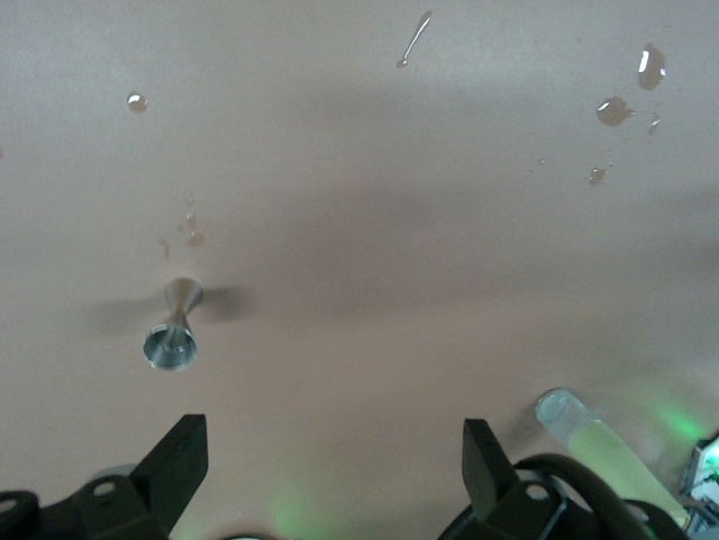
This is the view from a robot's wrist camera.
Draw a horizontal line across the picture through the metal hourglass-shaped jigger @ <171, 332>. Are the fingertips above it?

No.

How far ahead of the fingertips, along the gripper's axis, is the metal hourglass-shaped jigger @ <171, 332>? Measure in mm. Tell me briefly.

Something like 233 millimetres.

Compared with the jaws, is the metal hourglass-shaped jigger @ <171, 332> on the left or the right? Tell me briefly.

From what I can see, left.

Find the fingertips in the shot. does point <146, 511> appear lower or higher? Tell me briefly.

In the shot, point <146, 511> appears lower than the fingertips.

